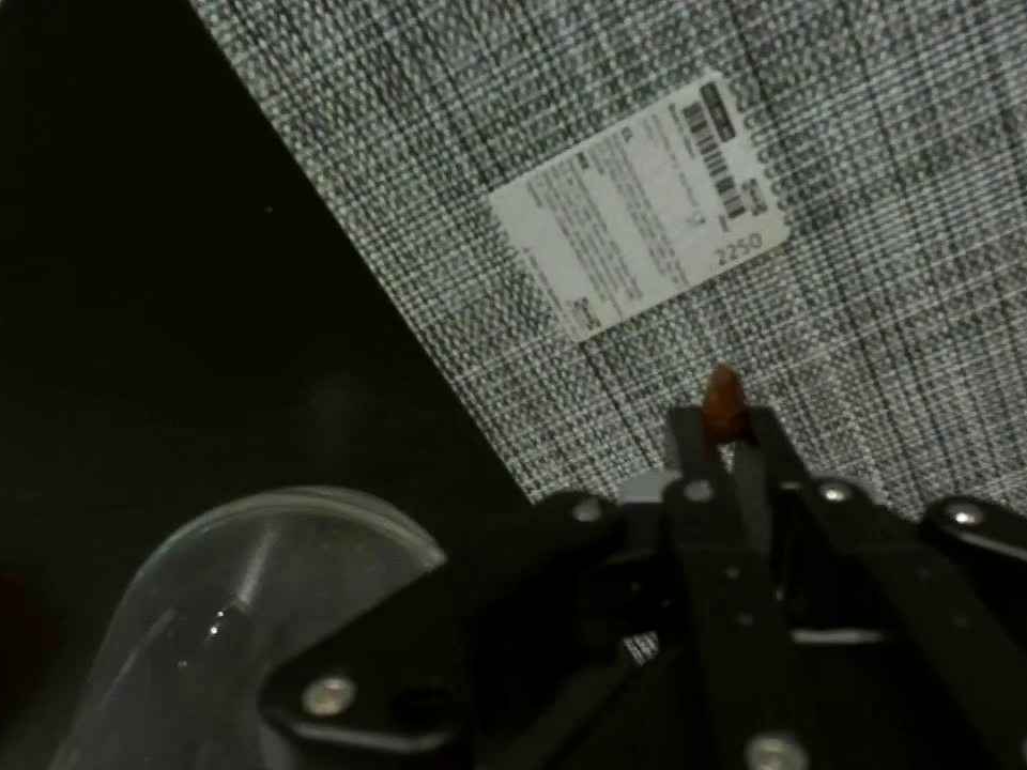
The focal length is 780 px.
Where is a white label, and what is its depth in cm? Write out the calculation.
Position in the image: (645, 212)
Endpoints: (528, 268), (755, 154)
Size in pixels = √((755 - 528)² + (268 - 154)²) = 254 px
Actual size ≈ 6.1 cm
Distance = focal length · actual size / size in pixels = 780 · 6.1 / 254 = 18.7 cm
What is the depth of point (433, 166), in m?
0.186
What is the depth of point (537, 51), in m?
0.175
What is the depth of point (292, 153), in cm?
18.4
